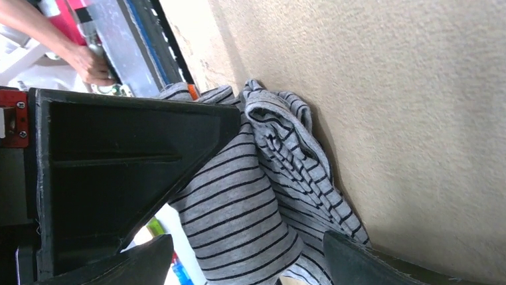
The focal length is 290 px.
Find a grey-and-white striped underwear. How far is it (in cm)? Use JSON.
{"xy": [259, 205], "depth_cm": 13.6}
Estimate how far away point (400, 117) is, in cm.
8.4
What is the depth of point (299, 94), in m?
0.12
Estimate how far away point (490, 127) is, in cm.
6.4
